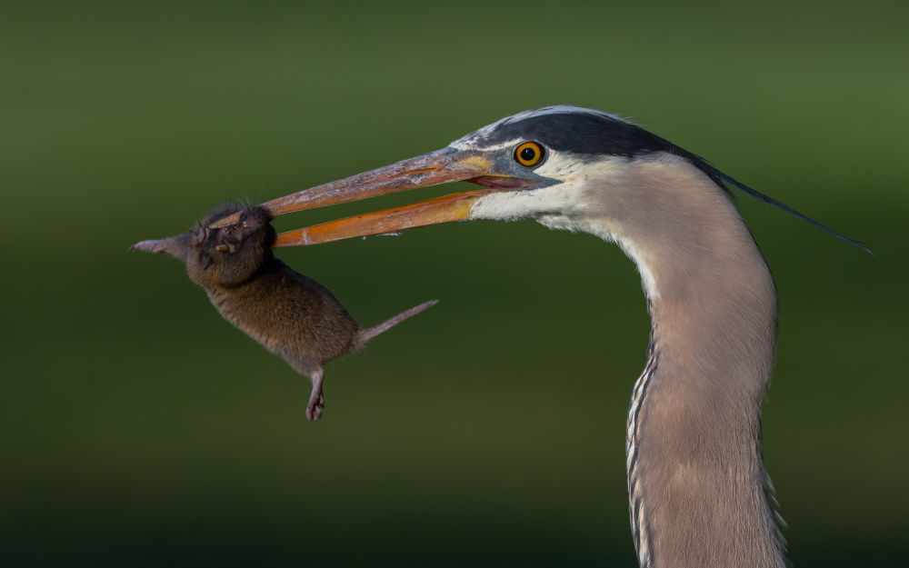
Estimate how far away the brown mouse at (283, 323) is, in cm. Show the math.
Endpoints: (134, 244), (317, 420)
Actual span: about 15.4 cm
Span in pixels = sqrt((317 - 134)^2 + (420 - 244)^2) = 254 px
Focal length: about 16220 px
Distance = focal length * actual span / span in pixels = 16220 * 15.4 / 254 = 983.4 cm
